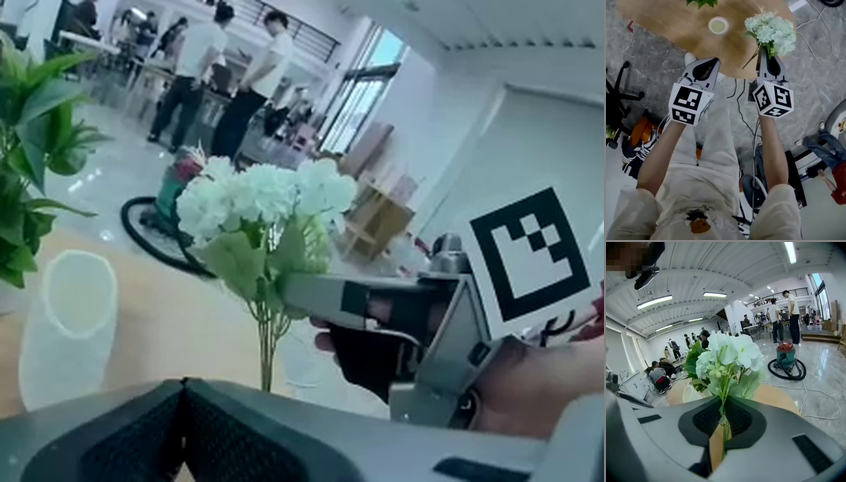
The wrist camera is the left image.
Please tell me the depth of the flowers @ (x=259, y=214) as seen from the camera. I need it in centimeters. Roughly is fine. 21 centimeters
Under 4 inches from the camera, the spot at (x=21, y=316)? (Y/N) N
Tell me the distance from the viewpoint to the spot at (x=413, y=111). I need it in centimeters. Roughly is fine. 413 centimeters
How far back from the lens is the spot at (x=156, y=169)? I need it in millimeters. 2068 millimeters
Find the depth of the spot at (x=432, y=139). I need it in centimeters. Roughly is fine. 368 centimeters
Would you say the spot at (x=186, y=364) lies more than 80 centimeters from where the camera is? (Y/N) N
